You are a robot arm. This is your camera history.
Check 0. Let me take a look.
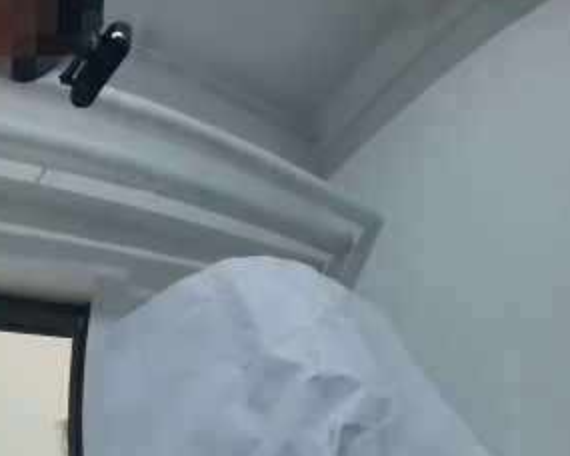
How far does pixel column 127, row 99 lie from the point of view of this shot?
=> 85.2 centimeters
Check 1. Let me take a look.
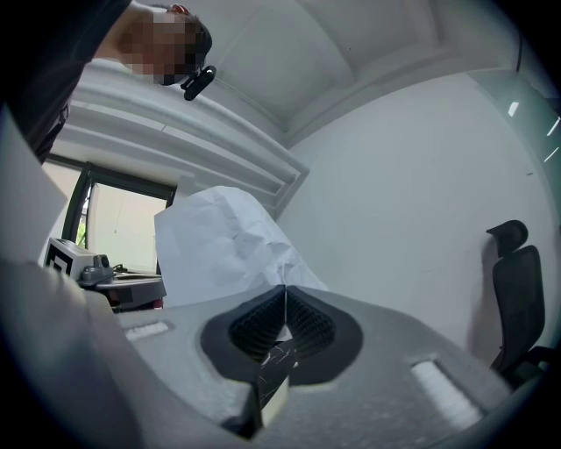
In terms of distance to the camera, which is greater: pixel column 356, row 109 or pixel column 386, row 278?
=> Pixel column 356, row 109
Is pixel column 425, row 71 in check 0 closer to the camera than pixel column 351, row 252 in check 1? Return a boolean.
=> False
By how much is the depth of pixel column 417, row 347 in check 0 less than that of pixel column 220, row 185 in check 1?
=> 15.9 centimeters
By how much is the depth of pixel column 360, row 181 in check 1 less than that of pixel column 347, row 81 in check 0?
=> 109.3 centimeters
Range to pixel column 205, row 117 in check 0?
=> 172.3 centimeters
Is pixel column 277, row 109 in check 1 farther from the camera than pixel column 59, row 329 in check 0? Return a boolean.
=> True
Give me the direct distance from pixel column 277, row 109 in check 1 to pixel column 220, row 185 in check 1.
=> 140.4 centimeters
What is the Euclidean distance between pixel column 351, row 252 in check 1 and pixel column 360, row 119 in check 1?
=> 113.8 centimeters
